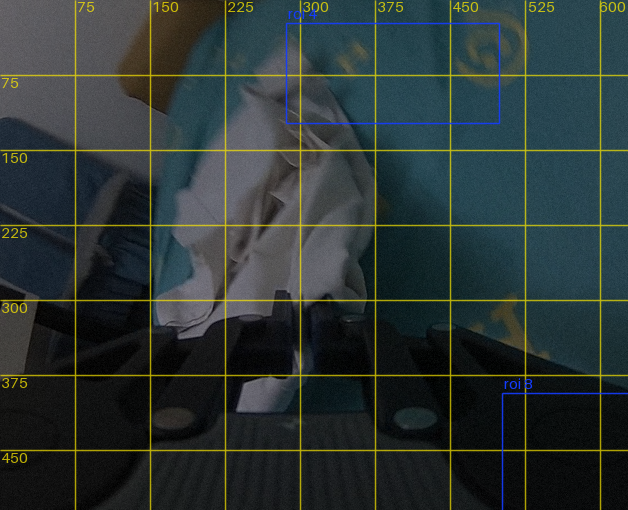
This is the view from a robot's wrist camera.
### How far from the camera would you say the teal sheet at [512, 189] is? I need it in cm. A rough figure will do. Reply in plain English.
23 cm.

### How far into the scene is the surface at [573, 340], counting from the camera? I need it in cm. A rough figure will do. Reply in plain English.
Roughly 17 cm from the viewpoint.

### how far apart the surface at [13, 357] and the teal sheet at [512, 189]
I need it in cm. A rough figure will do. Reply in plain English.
Just about 93 cm.

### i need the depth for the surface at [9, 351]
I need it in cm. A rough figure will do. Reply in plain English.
Roughly 69 cm from the viewpoint.

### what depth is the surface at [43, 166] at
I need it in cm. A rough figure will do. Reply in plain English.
Around 122 cm.

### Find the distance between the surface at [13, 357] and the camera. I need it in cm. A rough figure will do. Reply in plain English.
The camera is 69 cm from the surface at [13, 357].

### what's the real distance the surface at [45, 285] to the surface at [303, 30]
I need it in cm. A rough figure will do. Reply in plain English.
Just about 158 cm.

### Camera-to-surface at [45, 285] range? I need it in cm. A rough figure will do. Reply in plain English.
152 cm.

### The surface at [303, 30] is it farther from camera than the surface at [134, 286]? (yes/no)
No

